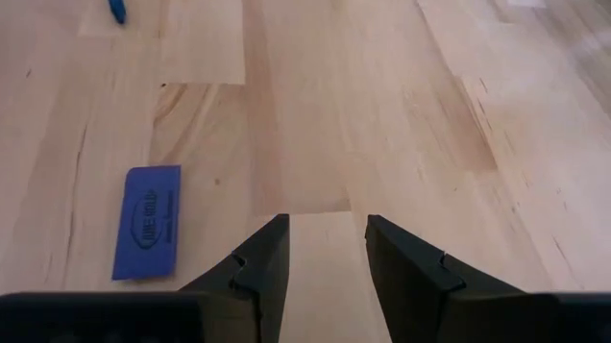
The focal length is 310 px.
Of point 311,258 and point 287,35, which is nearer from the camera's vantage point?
point 311,258

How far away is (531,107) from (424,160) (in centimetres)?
10.4

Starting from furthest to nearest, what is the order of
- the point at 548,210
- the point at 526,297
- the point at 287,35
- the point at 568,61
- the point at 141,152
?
the point at 568,61
the point at 287,35
the point at 548,210
the point at 141,152
the point at 526,297

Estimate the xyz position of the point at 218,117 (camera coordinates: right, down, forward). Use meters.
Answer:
(-0.045, -0.028, 0.161)

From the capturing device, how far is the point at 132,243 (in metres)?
0.12

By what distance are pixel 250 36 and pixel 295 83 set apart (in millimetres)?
45

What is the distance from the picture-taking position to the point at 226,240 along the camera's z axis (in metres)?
0.13

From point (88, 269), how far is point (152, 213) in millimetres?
30

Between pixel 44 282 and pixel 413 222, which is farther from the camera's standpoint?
pixel 413 222

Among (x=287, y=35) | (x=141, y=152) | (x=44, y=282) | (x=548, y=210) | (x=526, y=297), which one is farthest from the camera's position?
(x=287, y=35)

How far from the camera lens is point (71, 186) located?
13.1 cm

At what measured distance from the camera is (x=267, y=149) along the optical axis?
0.16 metres

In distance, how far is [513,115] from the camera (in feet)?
0.67

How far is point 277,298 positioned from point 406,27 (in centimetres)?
22.1

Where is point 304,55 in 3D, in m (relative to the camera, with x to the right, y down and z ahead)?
(-0.001, -0.073, 0.196)

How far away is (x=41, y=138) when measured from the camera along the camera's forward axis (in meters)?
0.14

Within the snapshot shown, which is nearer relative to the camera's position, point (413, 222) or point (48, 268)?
point (48, 268)

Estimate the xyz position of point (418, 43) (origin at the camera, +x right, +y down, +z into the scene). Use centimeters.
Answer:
(8.0, -9.1, 22.3)

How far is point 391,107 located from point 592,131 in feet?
0.47

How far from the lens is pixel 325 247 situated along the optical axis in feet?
0.45

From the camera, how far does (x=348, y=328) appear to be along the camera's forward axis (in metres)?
0.12

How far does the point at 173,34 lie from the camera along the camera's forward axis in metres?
0.18

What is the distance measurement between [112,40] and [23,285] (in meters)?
0.13
